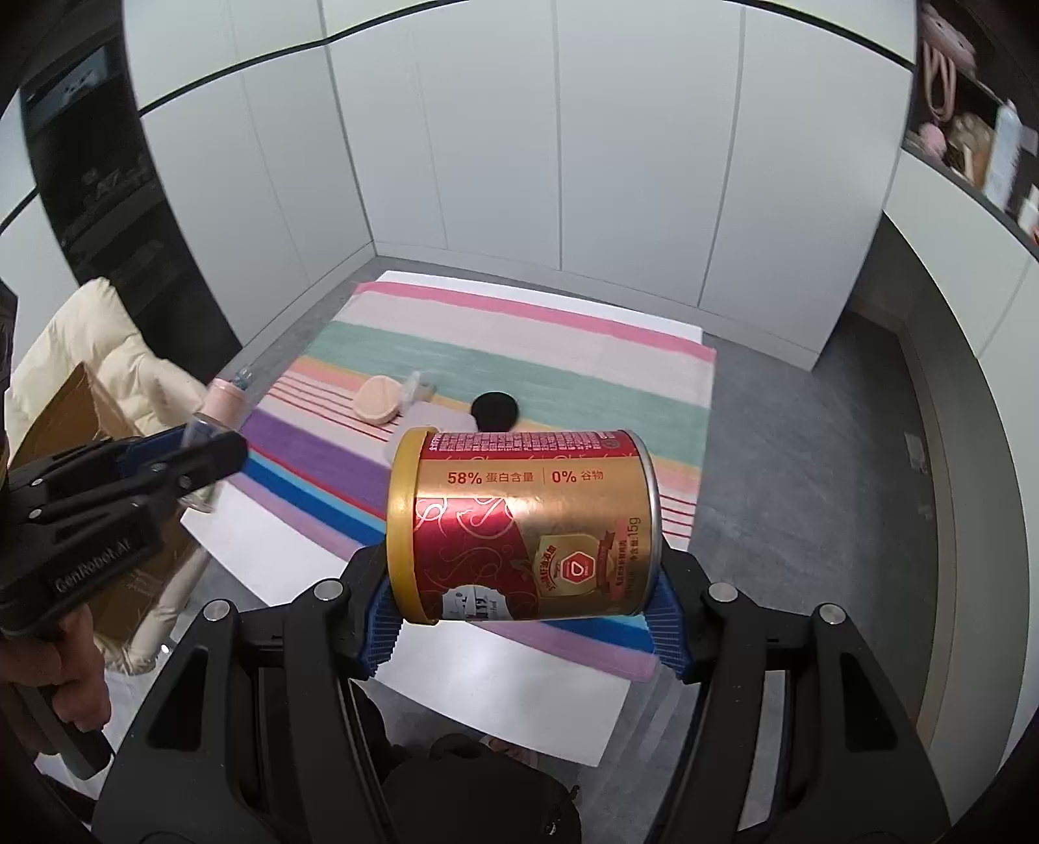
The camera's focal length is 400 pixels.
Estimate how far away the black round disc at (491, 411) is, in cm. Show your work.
Real size ≈ 5.2 cm
Opposite edges: (471, 411), (518, 411)
Size in pixels = 518 − 471 = 47 px
Distance from the camera = focal length × real size ÷ size in pixels = 400 × 5.2 ÷ 47 = 44.3 cm
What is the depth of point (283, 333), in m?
1.341
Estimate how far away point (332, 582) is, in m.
0.075
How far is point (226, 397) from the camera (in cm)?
14.6
